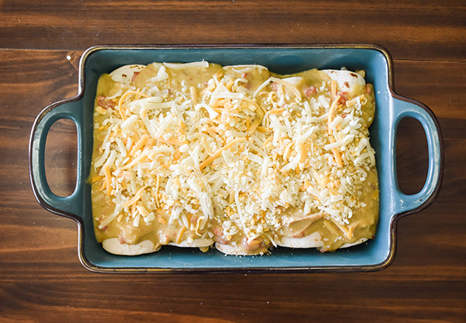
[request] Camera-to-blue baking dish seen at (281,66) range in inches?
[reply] 22.8 inches
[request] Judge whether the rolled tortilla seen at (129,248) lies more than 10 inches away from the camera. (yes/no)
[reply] yes
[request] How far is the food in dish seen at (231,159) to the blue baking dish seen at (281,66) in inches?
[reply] 4.0 inches
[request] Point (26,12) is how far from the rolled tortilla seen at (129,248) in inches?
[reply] 9.9 inches
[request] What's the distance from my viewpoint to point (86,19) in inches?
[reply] 24.2 inches
